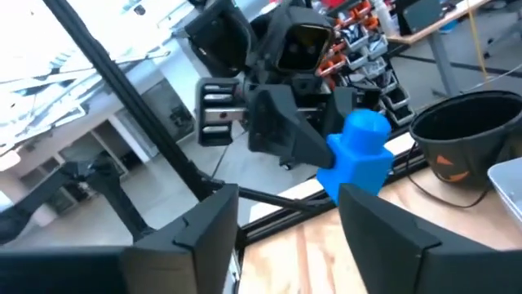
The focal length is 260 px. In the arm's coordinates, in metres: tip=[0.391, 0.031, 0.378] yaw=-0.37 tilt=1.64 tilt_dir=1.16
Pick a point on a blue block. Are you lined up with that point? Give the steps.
Blue block: at (363, 158)
Going straight down, the gripper lands: below the image
Error right in the image: about 0.042 m
Error up in the image: about 0.052 m
Image right, in the arm's axes = (cos(yaw), sin(yaw)) = (cos(-0.37), sin(-0.37)) = (0.932, -0.362)
Image up, in the arm's axes = (-sin(yaw), cos(yaw)) = (0.362, 0.932)
Move = error right * image right + error up * image up = 0.042 * (0.932, -0.362) + 0.052 * (0.362, 0.932) = (0.058, 0.033) m
Target = tip + move = (0.391, 0.031) + (0.058, 0.033) = (0.449, 0.064) m
Length of the move = sqrt(0.058^2 + 0.033^2) = 0.067 m
Lined up (within 0.02 m)? 0.067 >= 0.02, so no
